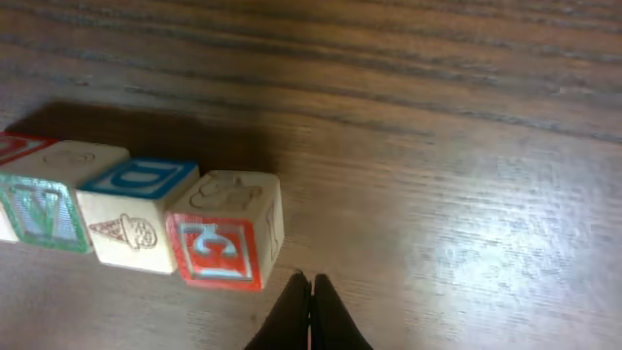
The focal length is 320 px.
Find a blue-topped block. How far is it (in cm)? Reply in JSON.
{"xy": [137, 198], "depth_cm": 9.5}
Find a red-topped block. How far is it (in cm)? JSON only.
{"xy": [17, 146], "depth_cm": 11.8}
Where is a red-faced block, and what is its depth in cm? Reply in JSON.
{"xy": [222, 247], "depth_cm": 9.2}
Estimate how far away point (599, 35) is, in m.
0.08
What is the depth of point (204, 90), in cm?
10.9
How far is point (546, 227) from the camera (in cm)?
10.9
